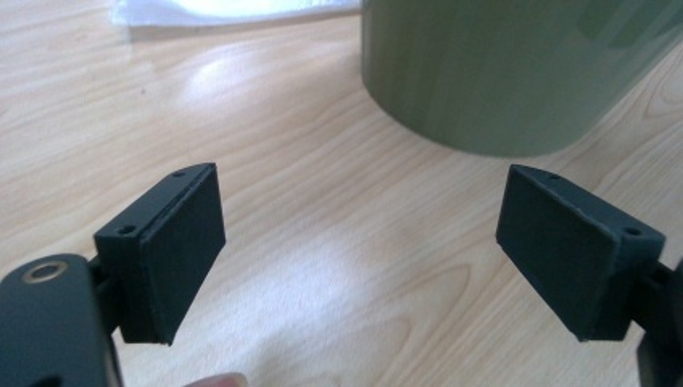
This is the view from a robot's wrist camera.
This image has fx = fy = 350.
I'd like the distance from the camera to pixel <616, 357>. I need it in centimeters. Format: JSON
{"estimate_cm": 13.8}
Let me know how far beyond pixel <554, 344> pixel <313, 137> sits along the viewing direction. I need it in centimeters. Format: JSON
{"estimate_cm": 6.5}
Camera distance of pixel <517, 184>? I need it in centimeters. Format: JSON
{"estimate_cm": 9.4}
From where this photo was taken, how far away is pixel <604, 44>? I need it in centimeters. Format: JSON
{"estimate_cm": 14.0}
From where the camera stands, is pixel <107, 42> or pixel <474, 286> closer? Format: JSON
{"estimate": "pixel <474, 286>"}
